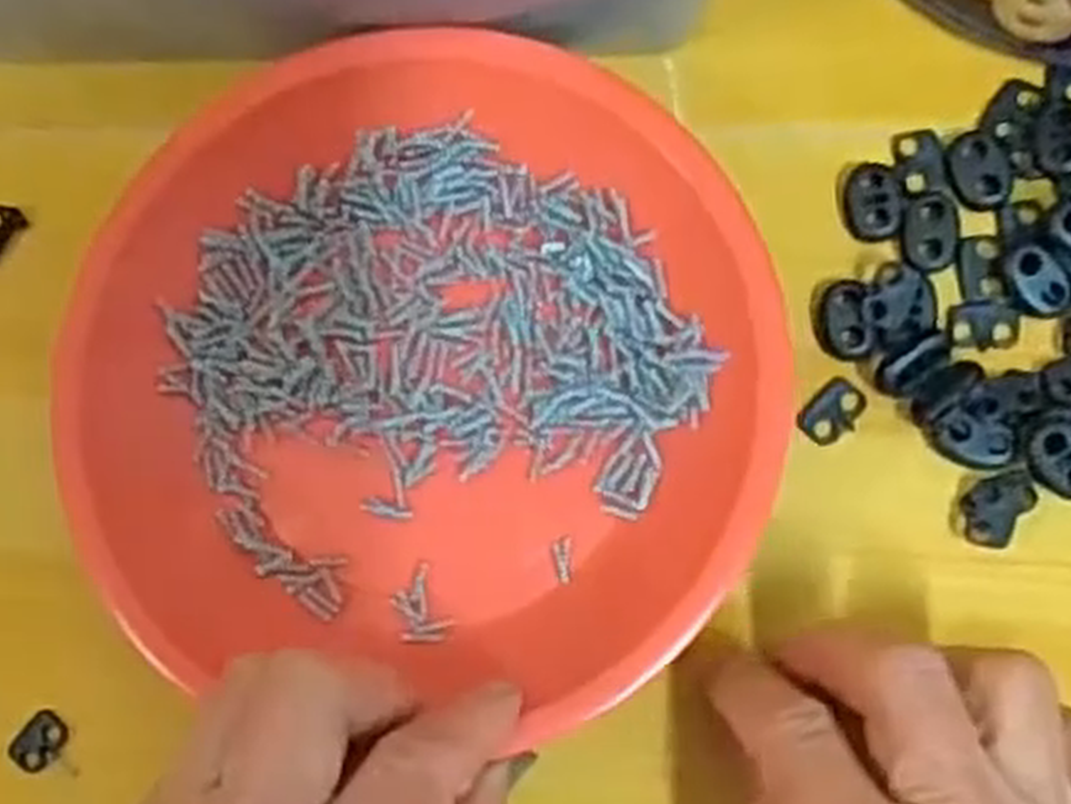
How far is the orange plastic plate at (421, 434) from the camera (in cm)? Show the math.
Edge pixels: (50, 398), (792, 398)
Real size ≈ 20.4 cm
Apparent size = 792 - 50 = 742 px
Focal length ≈ 1270 px
Distance from the camera = focal length * real size / apparent size = 1270 * 20.4 / 742 = 34.9 cm
